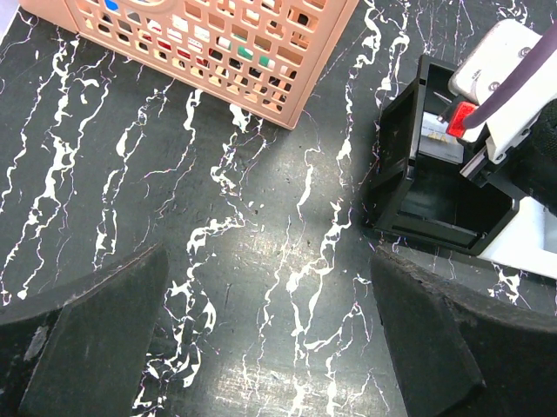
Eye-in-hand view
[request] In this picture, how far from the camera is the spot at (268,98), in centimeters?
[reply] 34.6 cm
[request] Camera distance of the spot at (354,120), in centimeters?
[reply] 40.3 cm
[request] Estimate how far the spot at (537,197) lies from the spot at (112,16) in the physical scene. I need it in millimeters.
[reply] 388 mm
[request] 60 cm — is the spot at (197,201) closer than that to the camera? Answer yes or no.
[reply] yes
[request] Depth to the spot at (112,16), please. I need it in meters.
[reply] 0.321 m
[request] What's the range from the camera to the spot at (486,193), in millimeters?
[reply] 349 mm
